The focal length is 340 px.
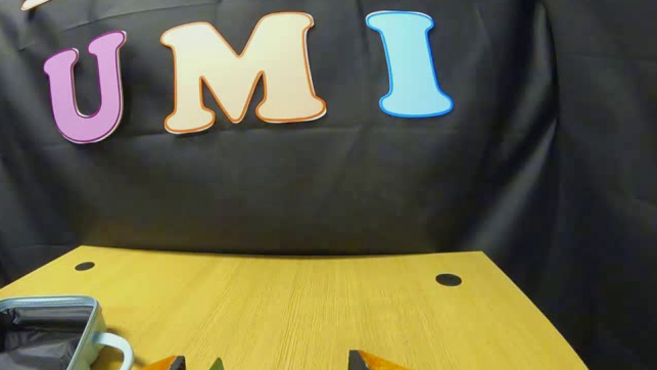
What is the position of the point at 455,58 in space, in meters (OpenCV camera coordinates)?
(0.330, -0.359, 0.732)

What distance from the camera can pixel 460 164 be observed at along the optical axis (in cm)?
74.3

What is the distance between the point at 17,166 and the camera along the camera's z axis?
2.151ft

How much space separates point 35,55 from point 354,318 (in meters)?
1.176

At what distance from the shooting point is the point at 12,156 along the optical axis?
65.1cm

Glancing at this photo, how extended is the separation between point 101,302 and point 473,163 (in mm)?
876

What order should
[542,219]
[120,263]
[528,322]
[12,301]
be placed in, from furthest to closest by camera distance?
[542,219]
[120,263]
[528,322]
[12,301]

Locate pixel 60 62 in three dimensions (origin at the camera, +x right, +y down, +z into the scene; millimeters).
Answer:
(-703, -421, 629)

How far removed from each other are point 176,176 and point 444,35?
0.779 m

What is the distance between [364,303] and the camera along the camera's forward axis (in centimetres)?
53.5

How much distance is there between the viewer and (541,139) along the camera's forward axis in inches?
30.14

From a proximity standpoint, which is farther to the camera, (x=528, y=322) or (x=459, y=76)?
(x=459, y=76)

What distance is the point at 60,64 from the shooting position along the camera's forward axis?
62.9cm

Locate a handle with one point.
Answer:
[122,347]

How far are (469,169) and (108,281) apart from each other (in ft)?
2.848

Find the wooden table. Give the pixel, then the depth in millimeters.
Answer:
(325,298), 552 millimeters

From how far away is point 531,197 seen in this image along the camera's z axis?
771 mm

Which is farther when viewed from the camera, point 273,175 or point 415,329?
point 273,175

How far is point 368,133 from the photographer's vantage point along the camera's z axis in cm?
72.4
